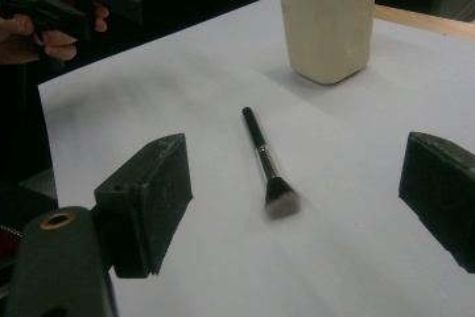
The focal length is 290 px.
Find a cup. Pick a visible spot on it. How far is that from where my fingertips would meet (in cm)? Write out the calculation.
Where the fingertips would meet: pixel (298, 175), depth ≈ 11.2 cm
Cup: pixel (329, 36), depth ≈ 29.5 cm
Ahead = object depth − fingertip depth = 29.5 − 11.2 = 18.3 cm
Right of the fingertips ≈ 4.7 cm
Down from the fingertips ≈ -13.2 cm
Total distance = √(ahead² + right² + down²) = √(18.3² + 4.7² + (-13.2)²) = 23.0 cm
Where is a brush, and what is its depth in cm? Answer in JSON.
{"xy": [264, 163], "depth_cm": 25.3}
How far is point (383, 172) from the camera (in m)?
0.235
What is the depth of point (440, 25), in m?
0.458
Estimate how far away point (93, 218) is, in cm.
6.7
